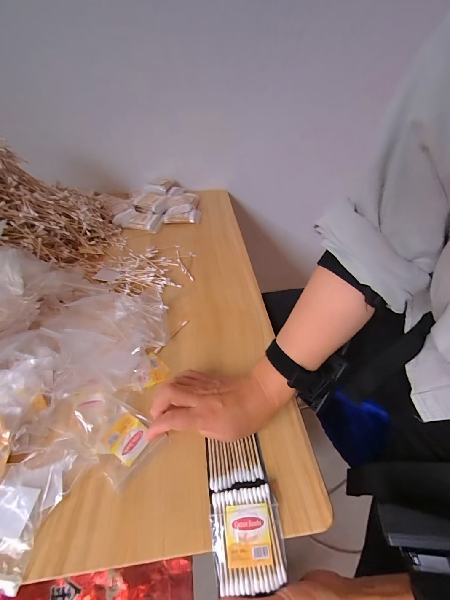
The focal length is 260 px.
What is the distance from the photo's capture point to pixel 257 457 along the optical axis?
0.284 m

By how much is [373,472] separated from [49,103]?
2.345 ft

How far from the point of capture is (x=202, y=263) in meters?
0.552

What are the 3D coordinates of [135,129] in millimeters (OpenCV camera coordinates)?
(-167, -318, 491)

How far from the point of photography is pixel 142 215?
25.51 inches

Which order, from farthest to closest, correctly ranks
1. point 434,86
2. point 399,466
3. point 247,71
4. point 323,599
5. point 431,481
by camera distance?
point 434,86 → point 247,71 → point 399,466 → point 431,481 → point 323,599

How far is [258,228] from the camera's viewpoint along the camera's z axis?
837mm

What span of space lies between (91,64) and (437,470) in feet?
1.992

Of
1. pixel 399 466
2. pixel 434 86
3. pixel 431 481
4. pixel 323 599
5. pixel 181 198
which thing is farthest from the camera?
pixel 434 86

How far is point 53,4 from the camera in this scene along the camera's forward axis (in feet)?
0.777

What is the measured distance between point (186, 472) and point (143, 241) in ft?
1.535

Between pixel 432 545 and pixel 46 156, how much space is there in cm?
84.7

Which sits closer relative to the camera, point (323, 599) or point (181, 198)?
point (323, 599)

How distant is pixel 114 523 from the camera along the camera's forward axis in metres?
0.246

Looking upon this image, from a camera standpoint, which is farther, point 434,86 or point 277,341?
point 434,86

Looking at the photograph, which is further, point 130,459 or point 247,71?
point 247,71

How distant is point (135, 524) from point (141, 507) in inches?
0.50

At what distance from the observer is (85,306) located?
40.8 centimetres

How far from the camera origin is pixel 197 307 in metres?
0.455

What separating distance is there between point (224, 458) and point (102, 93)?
0.520 metres

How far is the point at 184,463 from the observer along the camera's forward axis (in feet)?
0.936

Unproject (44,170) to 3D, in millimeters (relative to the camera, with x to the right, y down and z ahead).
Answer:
(-431, -308, 627)

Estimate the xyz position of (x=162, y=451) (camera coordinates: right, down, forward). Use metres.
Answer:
(-0.069, 0.166, 0.290)
